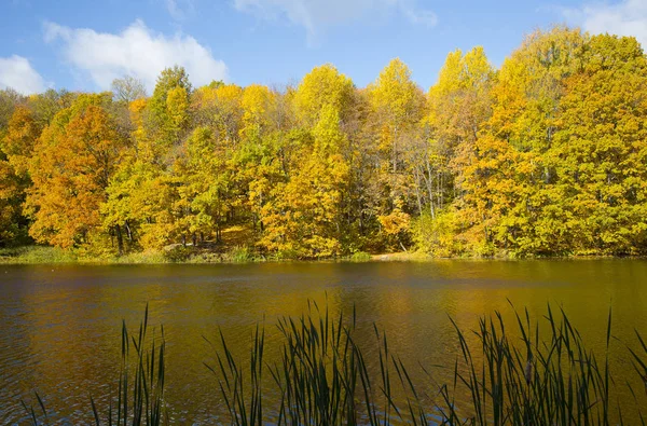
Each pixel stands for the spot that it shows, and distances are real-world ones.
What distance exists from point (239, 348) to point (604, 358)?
291 inches

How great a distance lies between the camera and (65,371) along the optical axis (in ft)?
33.6

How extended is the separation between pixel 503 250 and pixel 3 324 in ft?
97.7

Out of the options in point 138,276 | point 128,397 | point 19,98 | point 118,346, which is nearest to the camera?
point 128,397

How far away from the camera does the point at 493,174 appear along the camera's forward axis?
37.0 m

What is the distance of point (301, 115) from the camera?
50344 millimetres

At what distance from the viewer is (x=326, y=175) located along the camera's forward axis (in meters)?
38.8

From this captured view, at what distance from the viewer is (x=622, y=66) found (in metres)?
36.8

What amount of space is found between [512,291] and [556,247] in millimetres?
18300

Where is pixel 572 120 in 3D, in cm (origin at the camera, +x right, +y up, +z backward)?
(1616, 603, -3375)

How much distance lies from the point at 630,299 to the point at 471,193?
2175 cm

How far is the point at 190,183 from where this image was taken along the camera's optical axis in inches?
1503

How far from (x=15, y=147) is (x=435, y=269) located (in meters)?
36.9

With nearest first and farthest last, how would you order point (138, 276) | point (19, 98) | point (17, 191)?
point (138, 276) < point (17, 191) < point (19, 98)

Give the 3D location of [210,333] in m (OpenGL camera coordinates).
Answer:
(-2.86, -3.07, -13.19)

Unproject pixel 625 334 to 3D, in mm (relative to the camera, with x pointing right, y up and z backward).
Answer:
(6992, -2817, -12000)

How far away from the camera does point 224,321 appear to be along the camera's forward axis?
47.9 feet

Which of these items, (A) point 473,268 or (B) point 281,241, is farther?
(B) point 281,241

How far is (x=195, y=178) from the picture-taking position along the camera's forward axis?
37.7m

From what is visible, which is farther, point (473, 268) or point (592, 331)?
point (473, 268)

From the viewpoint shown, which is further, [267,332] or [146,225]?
[146,225]

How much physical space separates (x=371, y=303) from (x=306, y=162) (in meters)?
23.6

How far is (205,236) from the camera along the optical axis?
41.2 m
